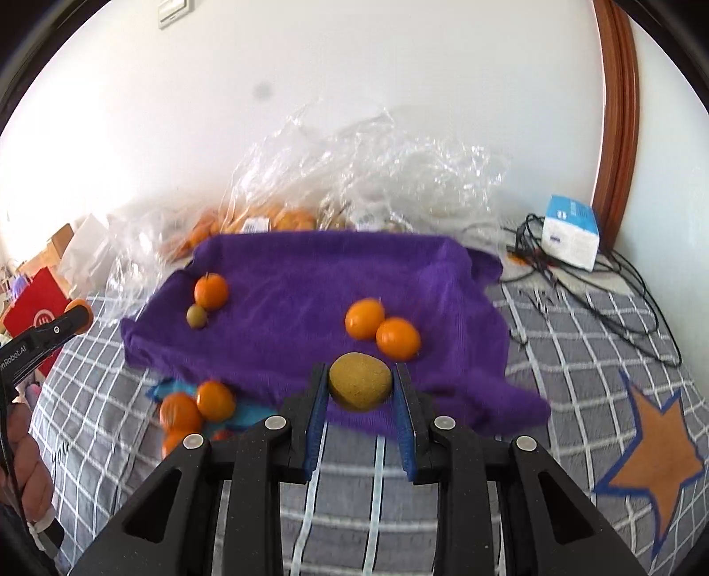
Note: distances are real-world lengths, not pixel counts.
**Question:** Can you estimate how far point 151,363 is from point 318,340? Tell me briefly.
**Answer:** That's roughly 183 mm.

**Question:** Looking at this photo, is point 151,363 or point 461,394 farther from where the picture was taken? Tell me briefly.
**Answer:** The more distant is point 151,363.

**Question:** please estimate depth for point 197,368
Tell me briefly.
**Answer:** It's about 191 mm away.

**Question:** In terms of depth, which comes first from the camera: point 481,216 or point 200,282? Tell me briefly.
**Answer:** Point 200,282 is in front.

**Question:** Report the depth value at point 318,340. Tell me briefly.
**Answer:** Somewhere near 239 mm.

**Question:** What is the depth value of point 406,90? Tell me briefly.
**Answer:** It's about 322 mm away.

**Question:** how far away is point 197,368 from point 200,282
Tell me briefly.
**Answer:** Close to 116 mm.

